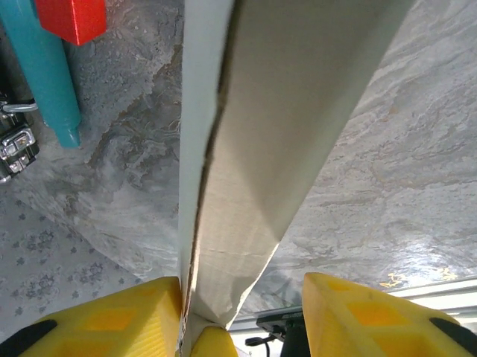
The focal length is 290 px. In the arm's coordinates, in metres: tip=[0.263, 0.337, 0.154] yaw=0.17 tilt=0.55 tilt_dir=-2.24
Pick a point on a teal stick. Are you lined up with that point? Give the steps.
Teal stick: pixel (48, 74)
Where the gripper would land: (242, 288)
Error right in the picture ≈ -0.213 m
Error up in the picture ≈ -0.011 m, after correcting for the viewing angle (in raw pixels, the point is above the landing spot)
Picture right, in the arm's axes = (cos(yaw), sin(yaw)) = (cos(0.17), sin(0.17)) = (0.986, 0.169)
Picture up, in the arm's axes = (-sin(yaw), cos(yaw)) = (-0.169, 0.986)
Move = error right × picture right + error up × picture up = -0.213 × (0.986, 0.169) + (-0.011) × (-0.169, 0.986) = (-0.208, -0.047) m
Target = tip + move = (0.263, 0.337) + (-0.208, -0.047) = (0.055, 0.290) m
Length of the move = √((-0.208)² + (-0.047)²) = 0.213 m
Lined up (within 0.02 m)? 0.213 ≥ 0.02, so no
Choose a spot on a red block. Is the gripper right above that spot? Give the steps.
Red block: pixel (74, 18)
Where the gripper would land: (242, 288)
Error right in the picture ≈ -0.158 m
Error up in the picture ≈ 0.034 m
Picture right, in the arm's axes = (cos(yaw), sin(yaw)) = (cos(0.17), sin(0.17)) = (0.986, 0.169)
Picture up, in the arm's axes = (-sin(yaw), cos(yaw)) = (-0.169, 0.986)
Move = error right × picture right + error up × picture up = -0.158 × (0.986, 0.169) + 0.034 × (-0.169, 0.986) = (-0.162, 0.007) m
Target = tip + move = (0.263, 0.337) + (-0.162, 0.007) = (0.101, 0.344) m
Length of the move = √((-0.162)² + 0.007²) = 0.162 m
Lined up (within 0.02 m)? 0.162 ≥ 0.02, so no
